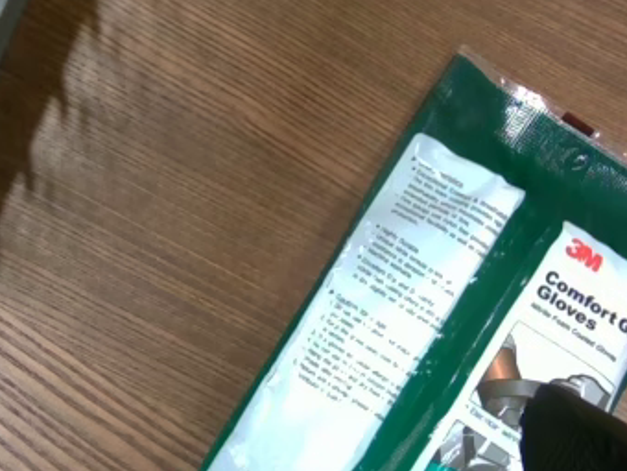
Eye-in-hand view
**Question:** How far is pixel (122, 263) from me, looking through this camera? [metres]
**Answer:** about 0.25 m

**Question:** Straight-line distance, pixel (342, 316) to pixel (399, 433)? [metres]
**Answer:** about 0.05 m

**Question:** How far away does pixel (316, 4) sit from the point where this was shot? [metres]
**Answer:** about 0.27 m

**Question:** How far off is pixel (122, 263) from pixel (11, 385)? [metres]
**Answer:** about 0.07 m

